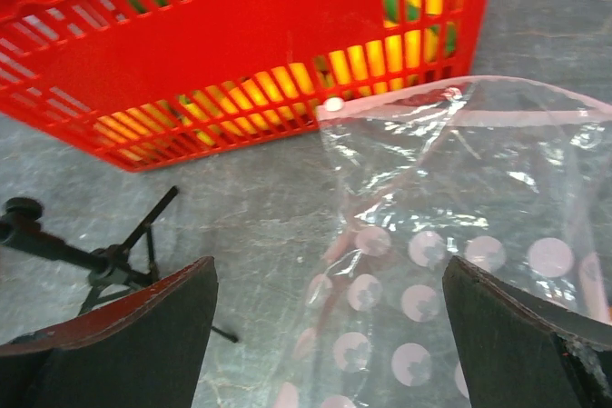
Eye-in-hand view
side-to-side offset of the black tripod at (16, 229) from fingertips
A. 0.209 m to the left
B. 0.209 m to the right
A
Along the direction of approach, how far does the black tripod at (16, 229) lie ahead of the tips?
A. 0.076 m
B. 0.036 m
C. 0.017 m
A
